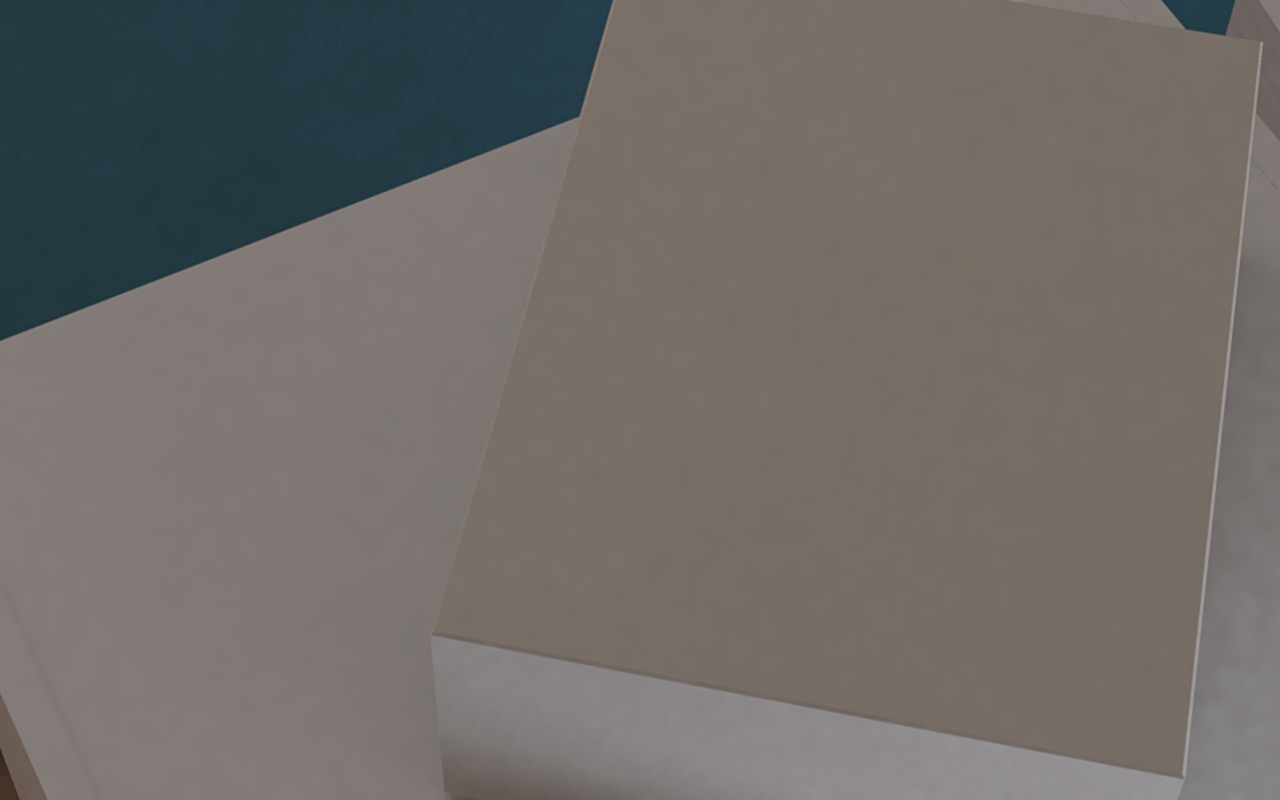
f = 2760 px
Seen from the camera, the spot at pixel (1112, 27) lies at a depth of 0.726 m.
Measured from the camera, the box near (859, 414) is 0.655 m away.
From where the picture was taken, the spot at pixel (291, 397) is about 0.752 m away.
